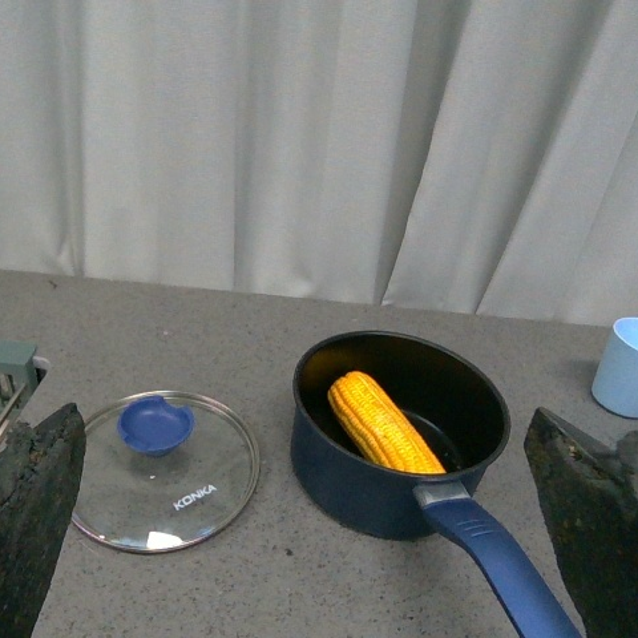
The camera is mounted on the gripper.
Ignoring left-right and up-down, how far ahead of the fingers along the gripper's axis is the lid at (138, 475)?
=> 248 mm forward.
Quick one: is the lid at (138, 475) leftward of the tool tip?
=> yes
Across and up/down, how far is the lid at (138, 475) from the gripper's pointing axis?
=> 106 mm left; 266 mm down.
